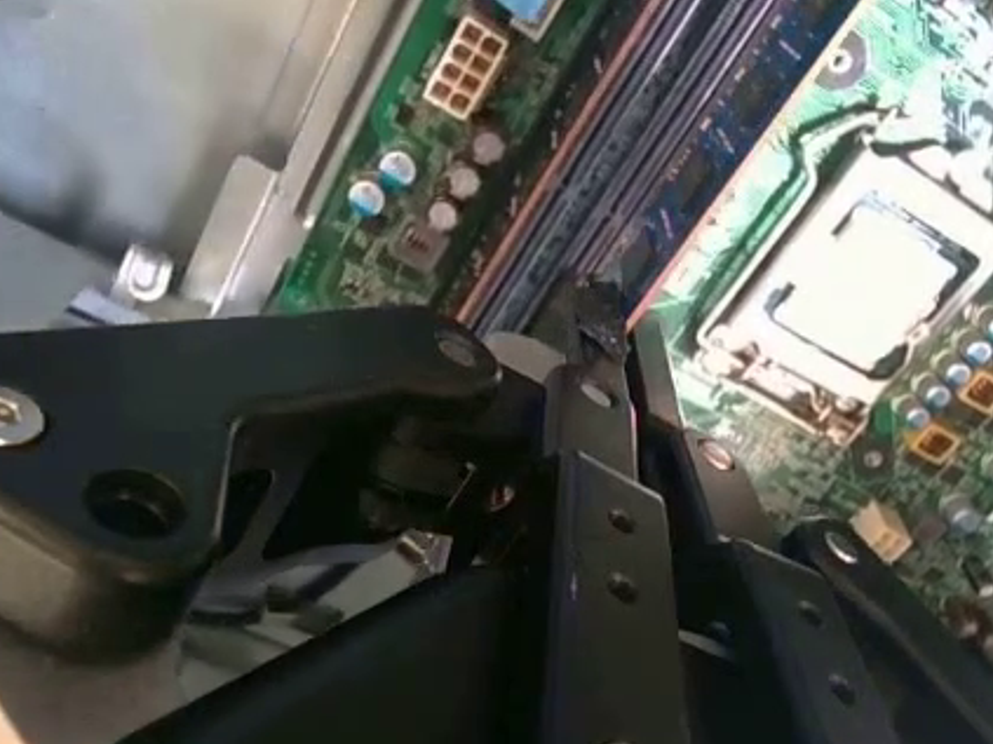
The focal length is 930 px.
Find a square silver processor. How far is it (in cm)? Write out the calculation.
Pixel: (881, 259)
Opposite edges: (755, 393), (944, 187)
Apparent span = sqrt((944 - 755)**2 + (393 - 187)**2) = 280 px
True span ~ 6.5 cm
Depth = focal length * true span / apparent span = 930 * 6.5 / 280 = 21.6 cm
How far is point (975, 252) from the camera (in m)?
0.215
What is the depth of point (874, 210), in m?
0.209
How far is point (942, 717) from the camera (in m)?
0.096
